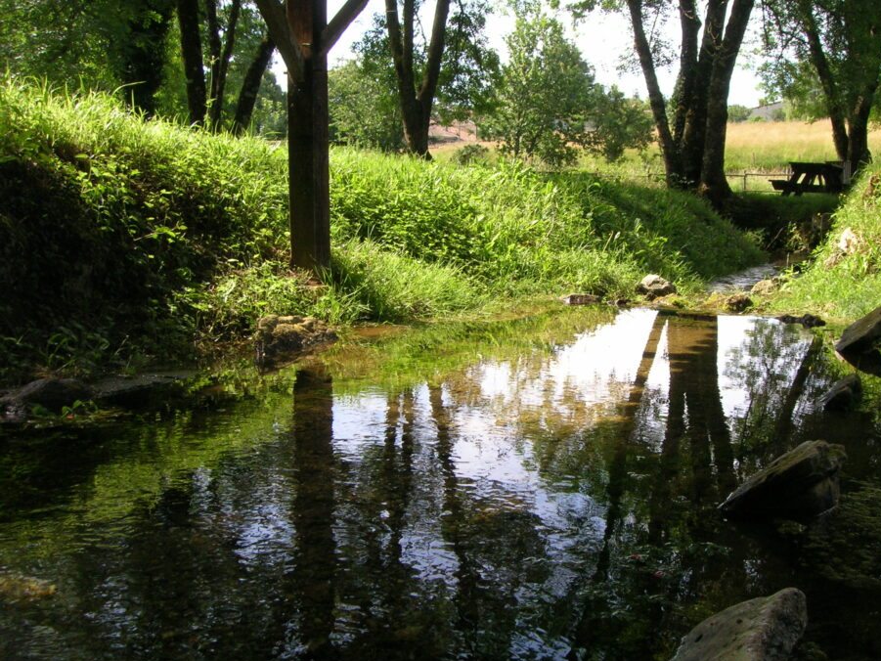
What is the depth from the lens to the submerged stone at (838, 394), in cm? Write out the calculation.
Edges: (823, 410), (858, 376)
Real size across the line of sight ≈ 32.7 cm
Size in the image = √((858 − 823)² + (410 − 376)²) = 49 px
Focal length ≈ 810 px
Distance = focal length × real size ÷ size in the image = 810 × 32.7 ÷ 49 = 540.6 cm
